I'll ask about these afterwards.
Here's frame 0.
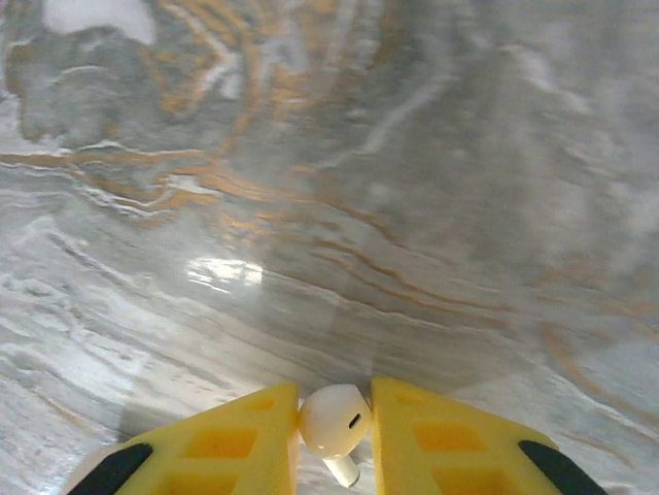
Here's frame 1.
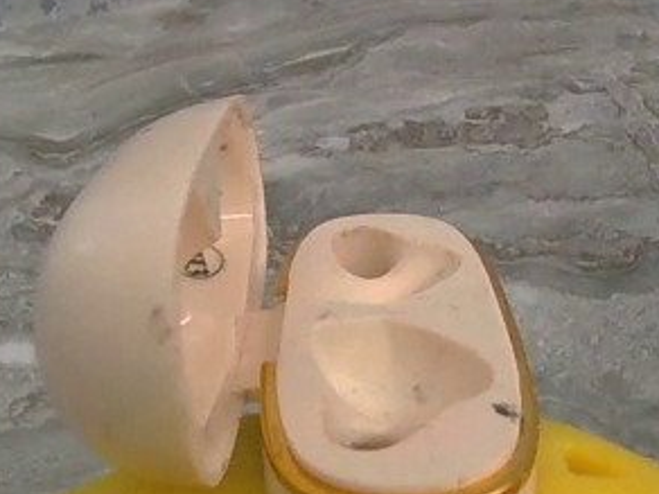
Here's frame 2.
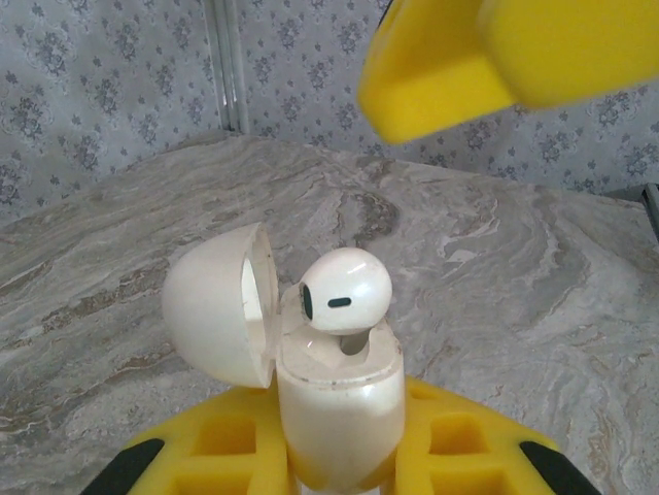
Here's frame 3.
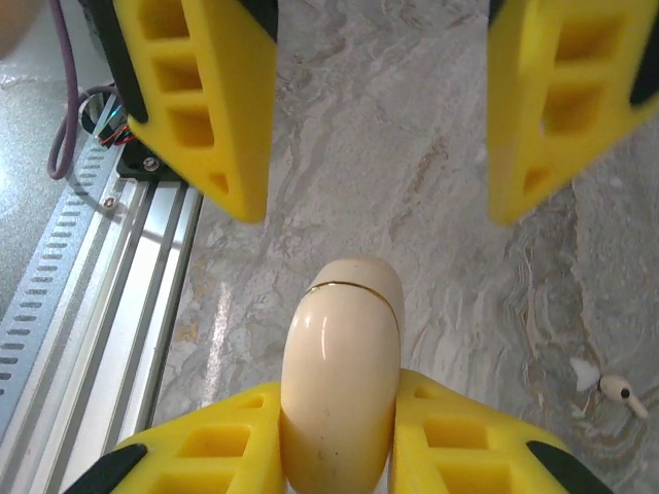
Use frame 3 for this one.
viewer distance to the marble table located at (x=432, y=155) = 37.3 cm.
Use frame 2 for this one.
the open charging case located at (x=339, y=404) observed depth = 5.5 cm.
